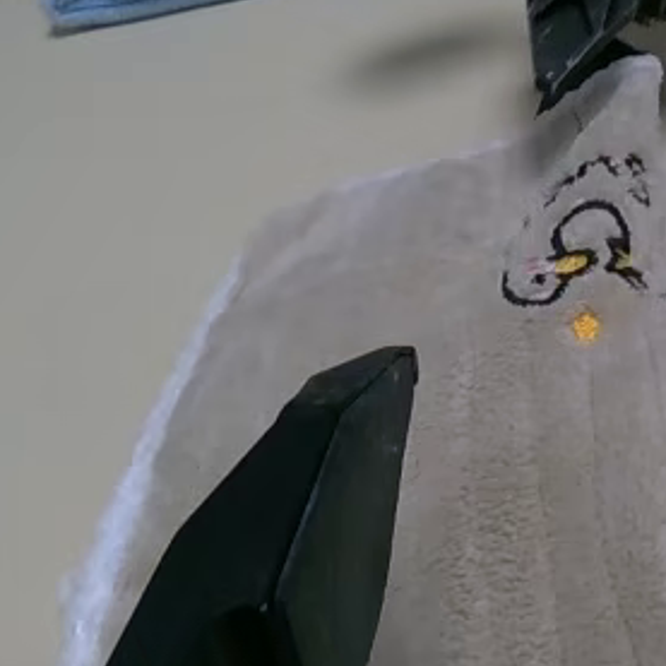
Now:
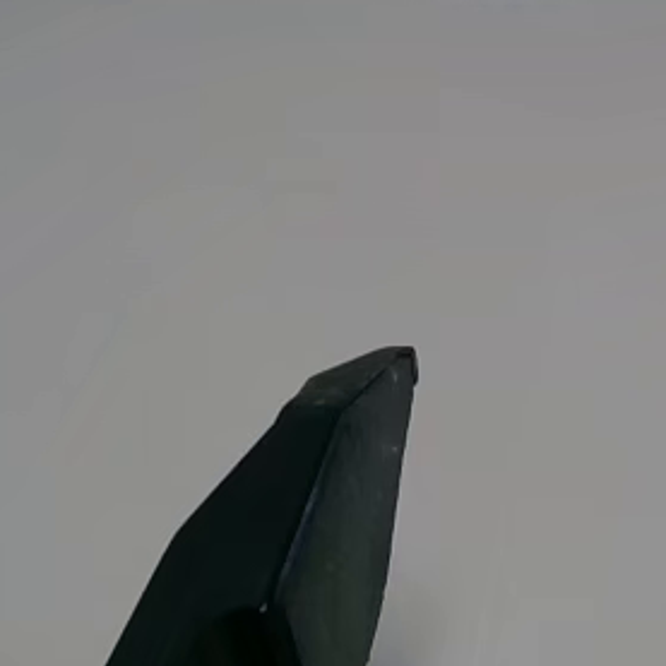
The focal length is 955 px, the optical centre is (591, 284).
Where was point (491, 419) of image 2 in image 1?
[160, 522]
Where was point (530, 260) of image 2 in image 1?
[170, 339]
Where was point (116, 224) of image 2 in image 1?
out of view
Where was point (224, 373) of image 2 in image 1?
out of view
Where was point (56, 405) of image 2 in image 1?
out of view
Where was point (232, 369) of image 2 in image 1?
out of view
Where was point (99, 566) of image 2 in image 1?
out of view
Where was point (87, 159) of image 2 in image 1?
out of view
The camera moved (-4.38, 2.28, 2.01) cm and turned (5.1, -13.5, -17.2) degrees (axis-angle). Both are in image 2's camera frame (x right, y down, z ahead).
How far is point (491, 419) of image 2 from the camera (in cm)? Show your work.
Same point in image 1: (160, 522)
Lens distortion: small
Corrected for the turn = (160, 522) rotated by (-5.1, 13.5, 17.2) degrees = (342, 491)
Parallax in x = 342 - 491 = -149 px
Pixels from centre = 342 - 591 = -249 px
Depth = (focal length × move right - pixels from centre × move ahead) / parallax = (955 × (-4.38) - (-249) × 2.01) / (-149) = (-4182.9 - (-500.49)) / (-149) = -3682.41 / (-149) = 24.7 cm
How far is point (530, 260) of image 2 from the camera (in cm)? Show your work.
Same point in image 1: (170, 339)
Lens distortion: small
Corrected for the turn = (170, 339) rotated by (-5.1, 13.5, 17.2) degrees = (404, 330)
Parallax in x = 404 - 530 = -126 px
Pixels from centre = 404 - 591 = -187 px
Depth = (focal length × move right - pixels from centre × move ahead) / parallax = (955 × (-4.38) - (-187) × 2.01) / (-126) = (-4182.9 - (-375.87)) / (-126) = -3807.03 / (-126) = 30.2 cm
